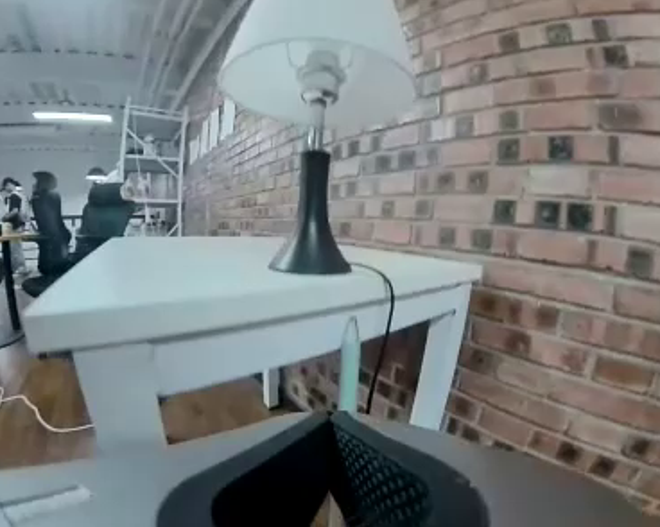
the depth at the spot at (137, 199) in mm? 2263 millimetres.
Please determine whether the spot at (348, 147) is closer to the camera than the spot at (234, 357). No.
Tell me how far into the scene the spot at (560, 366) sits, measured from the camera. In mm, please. 386 millimetres.
